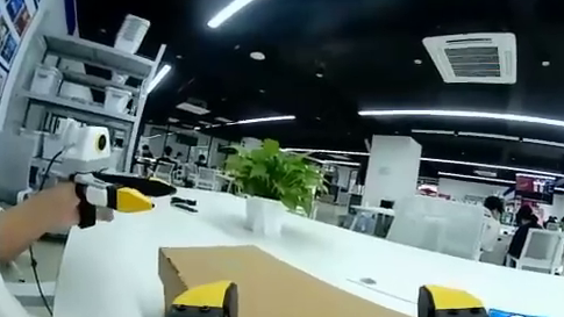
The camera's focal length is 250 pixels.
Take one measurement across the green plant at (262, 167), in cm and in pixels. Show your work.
Actual size: about 32.6 cm
Opposite edges: (235, 153), (313, 195)
Size in pixels = sqrt((313 - 235)^2 + (195 - 153)^2) = 89 px
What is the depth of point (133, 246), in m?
0.397
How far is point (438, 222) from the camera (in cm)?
106.2
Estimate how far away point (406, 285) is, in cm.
53.7
